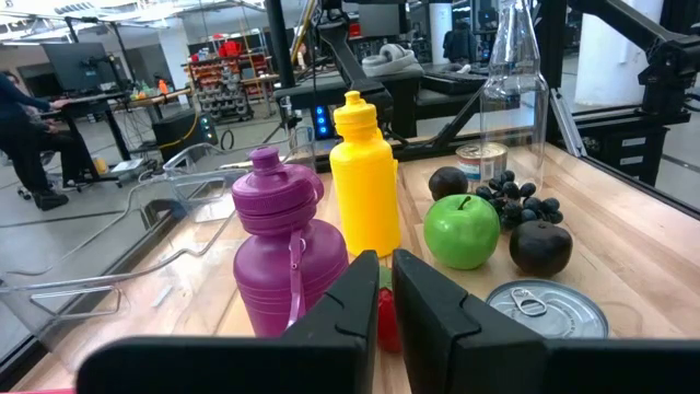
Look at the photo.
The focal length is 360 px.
Keeping the gripper fixed, does the green apple need to slide rightward to come in line with it? Answer yes or no.

no

The red strawberry @ (387, 329) vs. the yellow bottle @ (363, 163): which is closer to the gripper fingertips?

the red strawberry

Which side should the gripper move toward to decrease its distance from the purple bottle @ (290, 261)?

left

